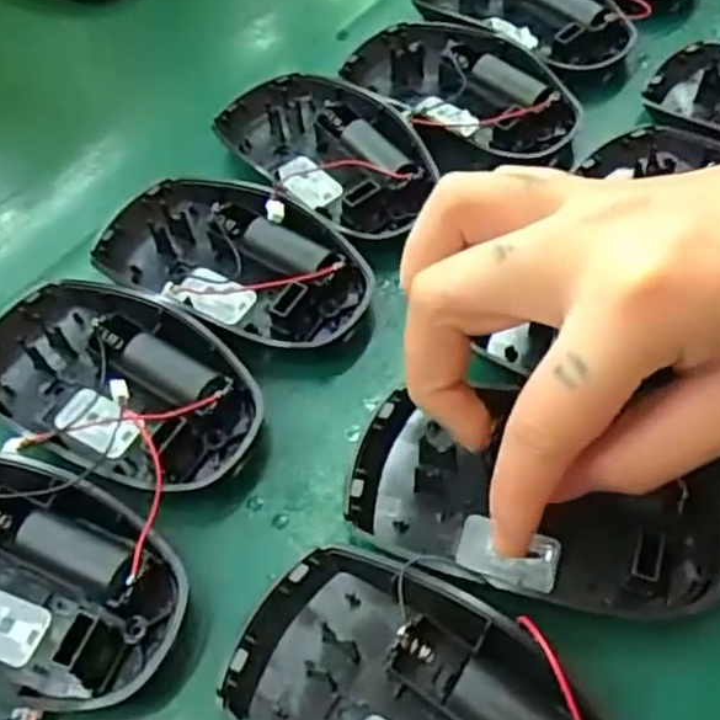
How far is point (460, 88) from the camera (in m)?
0.327
